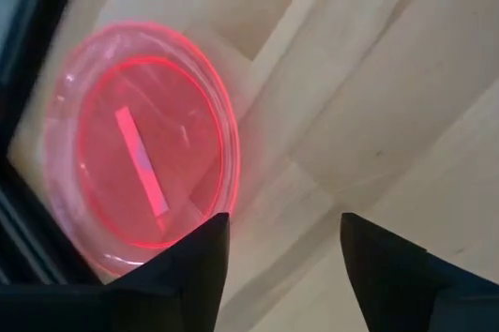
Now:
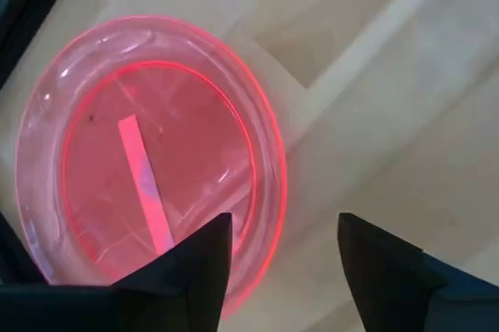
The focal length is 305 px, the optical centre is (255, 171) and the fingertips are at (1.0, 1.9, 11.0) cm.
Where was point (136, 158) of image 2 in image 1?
[133, 144]
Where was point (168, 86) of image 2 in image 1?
[148, 79]
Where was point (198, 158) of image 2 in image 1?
[177, 136]
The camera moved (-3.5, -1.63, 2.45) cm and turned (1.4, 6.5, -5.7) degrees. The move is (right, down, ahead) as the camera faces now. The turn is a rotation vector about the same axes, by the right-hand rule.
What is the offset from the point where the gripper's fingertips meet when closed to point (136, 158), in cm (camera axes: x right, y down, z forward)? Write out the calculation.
Same point in image 1: (133, 144)
Lens distortion: small
Without the rotation = (133, 144) rotated by (-1.4, -6.5, 5.7) degrees = (94, 136)
Parallax in x = 94 - 136 = -42 px
Pixels from centre = 94 - 255 = -161 px
Depth = (focal length × move right - pixels from centre × move ahead) / parallax = (305 × (-3.5) - (-161) × 2.45) / (-42) = (-1067.5 - (-394.45)) / (-42) = -673.05 / (-42) = 16.0 cm
Right of the camera = (x - centre x) × depth / focal length = (136 - 255) × 16.0 / 305 = -6.2 cm
Down from the camera = (y - centre y) × depth / focal length = (158 - 171) × 16.0 / 305 = -0.7 cm
From the fingertips = (right, down, depth) - fingertips = (-6.2, -0.7, 16.0) - (1.0, 1.9, 11.0) = (-7.2, -2.6, 5.0) cm
If I closed now, would that point be between the fingertips? no
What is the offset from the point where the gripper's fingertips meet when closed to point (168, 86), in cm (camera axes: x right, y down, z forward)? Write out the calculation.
Same point in image 1: (148, 79)
Lens distortion: small
Without the rotation = (148, 79) rotated by (-1.4, -6.5, 5.7) degrees = (118, 71)
Parallax in x = 118 - 168 = -50 px
Pixels from centre = 118 - 255 = -137 px
Depth = (focal length × move right - pixels from centre × move ahead) / parallax = (305 × (-3.5) - (-137) × 2.45) / (-50) = (-1067.5 - (-335.65)) / (-50) = -731.85 / (-50) = 14.6 cm
Right of the camera = (x - centre x) × depth / focal length = (168 - 255) × 14.6 / 305 = -4.2 cm
Down from the camera = (y - centre y) × depth / focal length = (86 - 171) × 14.6 / 305 = -4.1 cm
From the fingertips = (right, down, depth) - fingertips = (-4.2, -4.1, 14.6) - (1.0, 1.9, 11.0) = (-5.2, -6.0, 3.6) cm
If I closed now, would that point be between the fingertips? no
